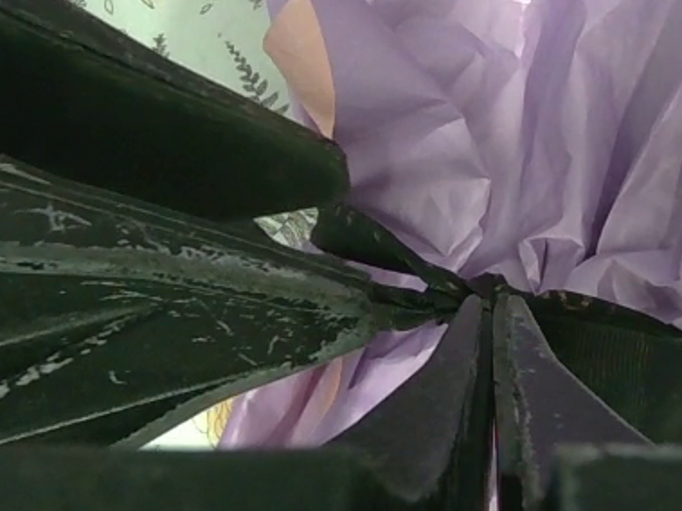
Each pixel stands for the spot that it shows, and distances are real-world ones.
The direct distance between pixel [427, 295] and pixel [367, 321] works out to 0.02 m.
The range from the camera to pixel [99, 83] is 0.14 m.
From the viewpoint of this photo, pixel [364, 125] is 0.19 m away.
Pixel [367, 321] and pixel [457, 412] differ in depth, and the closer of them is pixel [457, 412].
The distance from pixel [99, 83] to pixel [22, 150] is 0.02 m.
